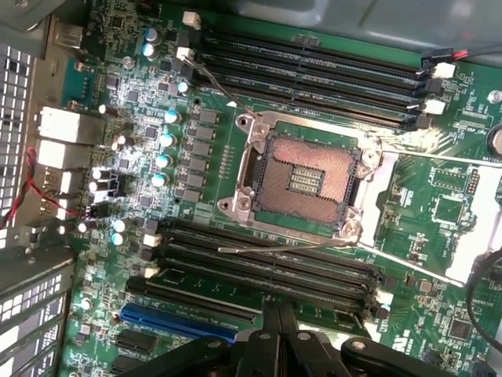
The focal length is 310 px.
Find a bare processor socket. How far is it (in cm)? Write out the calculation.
Location: (302, 180)
Edges: (262, 171), (350, 190)
Span in pixels = √((350 - 262)² + (190 - 171)²) = 90 px
Physical span ≈ 5.7 cm
Distance = focal length · physical span / span in pixels = 310 · 5.7 / 90 = 19.6 cm
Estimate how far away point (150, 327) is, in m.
0.211
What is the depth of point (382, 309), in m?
0.189
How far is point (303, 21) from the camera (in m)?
0.185
